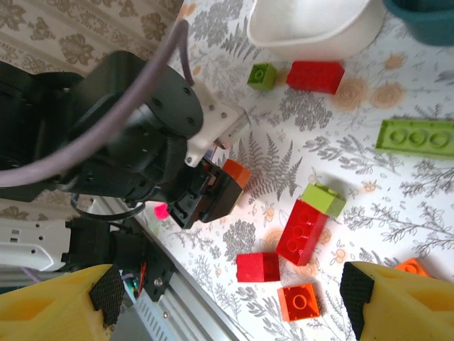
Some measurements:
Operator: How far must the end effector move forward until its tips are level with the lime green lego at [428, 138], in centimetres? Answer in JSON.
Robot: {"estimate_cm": 15.9}
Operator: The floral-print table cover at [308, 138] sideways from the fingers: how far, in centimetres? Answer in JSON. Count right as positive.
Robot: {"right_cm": 9.7}
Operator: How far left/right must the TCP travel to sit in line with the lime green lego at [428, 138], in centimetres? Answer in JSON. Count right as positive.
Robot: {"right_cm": 17.5}
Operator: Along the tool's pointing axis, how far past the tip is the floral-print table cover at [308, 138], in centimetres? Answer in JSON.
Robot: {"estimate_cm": 25.2}
